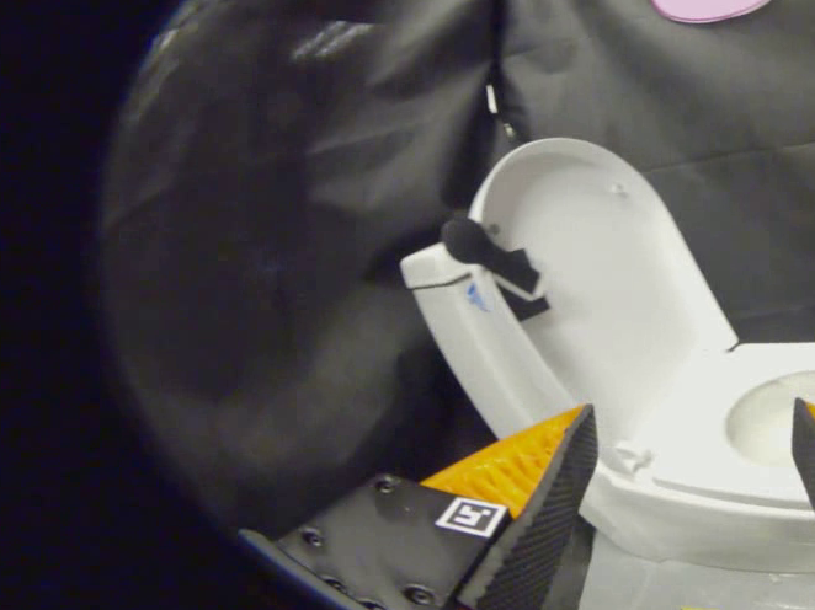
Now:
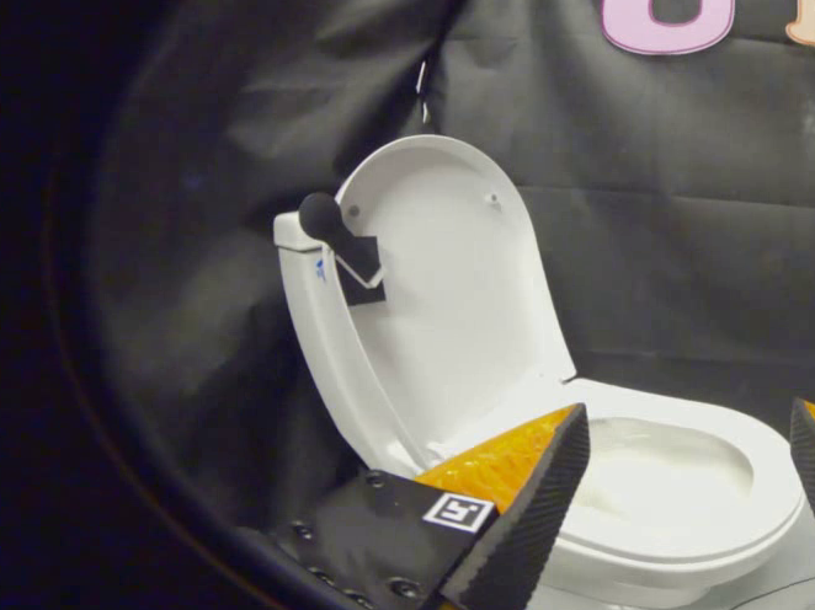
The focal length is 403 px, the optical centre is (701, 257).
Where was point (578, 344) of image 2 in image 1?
[733, 312]
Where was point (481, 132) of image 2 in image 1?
[577, 132]
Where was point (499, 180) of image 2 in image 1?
[619, 168]
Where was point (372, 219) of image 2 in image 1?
[514, 232]
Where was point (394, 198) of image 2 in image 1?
[528, 207]
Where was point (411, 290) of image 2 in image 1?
[570, 294]
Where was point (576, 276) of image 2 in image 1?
[713, 245]
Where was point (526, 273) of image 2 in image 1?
[670, 252]
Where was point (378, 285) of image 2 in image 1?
[542, 295]
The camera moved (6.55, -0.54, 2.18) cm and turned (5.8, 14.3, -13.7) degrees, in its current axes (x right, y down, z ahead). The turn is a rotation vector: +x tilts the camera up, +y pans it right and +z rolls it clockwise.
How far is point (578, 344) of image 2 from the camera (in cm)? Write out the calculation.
Same point in image 1: (733, 312)
Lens distortion: too large to triangulate
Estimated depth ≈ 78.4 cm
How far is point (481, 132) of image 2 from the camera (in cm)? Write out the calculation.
Same point in image 1: (577, 132)
Lens distortion: too large to triangulate
Estimated depth ≈ 67.7 cm
